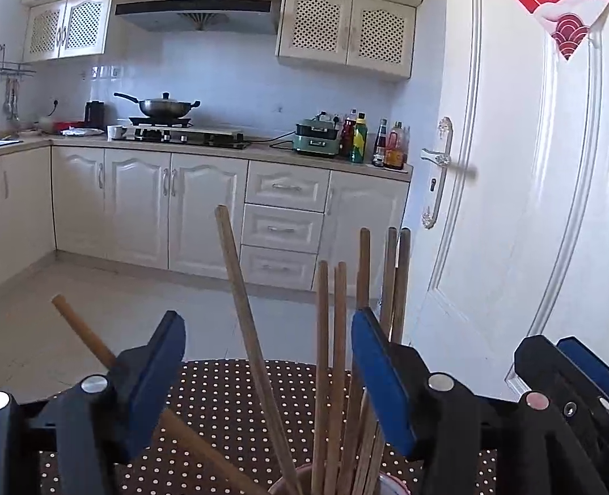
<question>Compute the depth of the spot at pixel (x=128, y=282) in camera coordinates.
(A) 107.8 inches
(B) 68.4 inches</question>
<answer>B</answer>
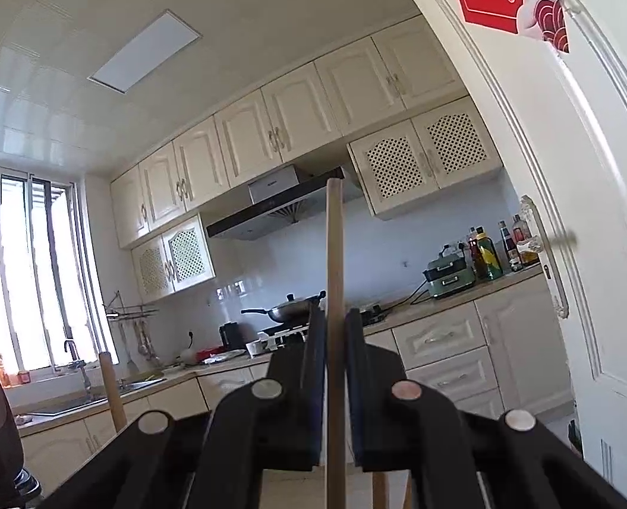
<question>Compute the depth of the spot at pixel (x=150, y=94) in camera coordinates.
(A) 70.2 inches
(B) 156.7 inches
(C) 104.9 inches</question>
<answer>A</answer>
